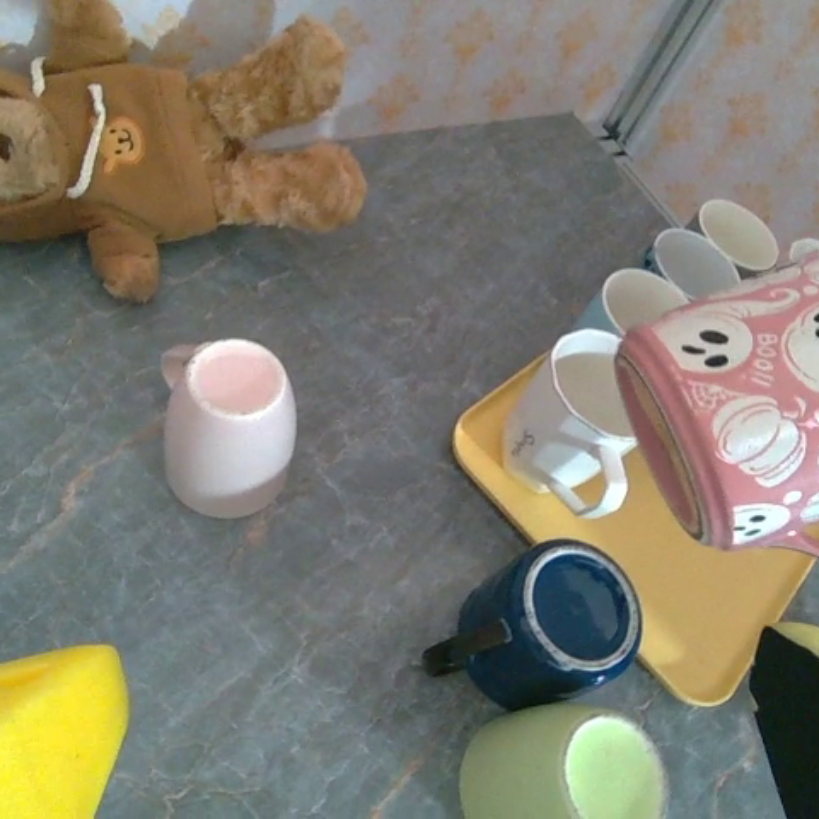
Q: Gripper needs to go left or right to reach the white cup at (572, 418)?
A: right
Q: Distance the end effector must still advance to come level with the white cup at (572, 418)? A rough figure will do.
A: The white cup at (572, 418) is 12 inches ahead.
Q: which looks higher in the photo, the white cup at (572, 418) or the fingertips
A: In the photo, the white cup at (572, 418) appears higher than the fingertips.
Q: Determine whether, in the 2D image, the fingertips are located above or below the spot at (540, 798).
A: The fingertips appear above the spot at (540, 798) in the 2D image.
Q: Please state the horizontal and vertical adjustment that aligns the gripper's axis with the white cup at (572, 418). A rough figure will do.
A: Move the gripper 3 inches to the right and 4 inches down.
